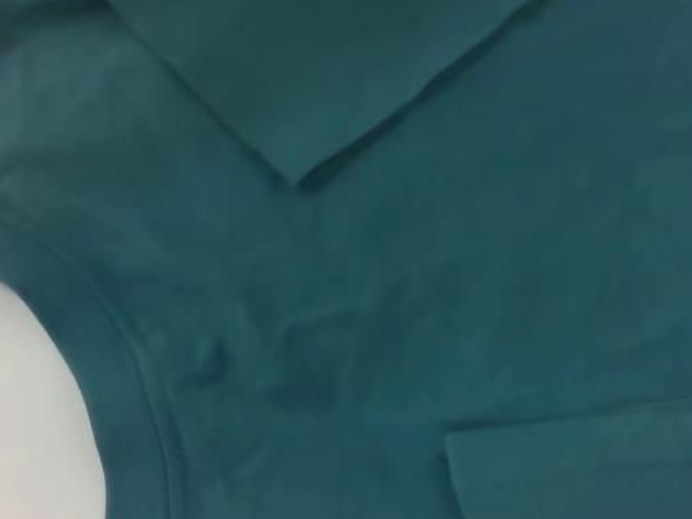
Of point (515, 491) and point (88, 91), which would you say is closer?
point (515, 491)

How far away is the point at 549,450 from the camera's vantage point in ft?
1.015

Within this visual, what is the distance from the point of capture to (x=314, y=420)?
31.2 cm

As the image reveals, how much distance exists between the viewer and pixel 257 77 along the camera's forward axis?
393 millimetres

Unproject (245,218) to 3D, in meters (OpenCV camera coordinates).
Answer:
(-0.043, -0.018, 0.354)

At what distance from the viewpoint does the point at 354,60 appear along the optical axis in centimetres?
39.9

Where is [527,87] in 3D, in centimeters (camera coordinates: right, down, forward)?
(8.7, -8.2, 39.2)

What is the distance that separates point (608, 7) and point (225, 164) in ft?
0.692

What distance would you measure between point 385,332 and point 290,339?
0.126 ft

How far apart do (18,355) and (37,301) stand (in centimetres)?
2.3

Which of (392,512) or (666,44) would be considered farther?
(666,44)

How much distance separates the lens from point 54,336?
32.7 cm

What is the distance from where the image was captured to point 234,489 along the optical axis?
0.299 m

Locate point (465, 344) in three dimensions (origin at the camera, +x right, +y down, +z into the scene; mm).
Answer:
(48, 34, 329)

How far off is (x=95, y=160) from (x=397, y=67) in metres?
0.148

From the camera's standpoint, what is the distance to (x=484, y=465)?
306 mm

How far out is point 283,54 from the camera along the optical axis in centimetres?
39.9

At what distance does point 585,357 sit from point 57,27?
0.955ft

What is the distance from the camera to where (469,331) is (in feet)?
1.088

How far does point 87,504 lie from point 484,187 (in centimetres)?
20.7
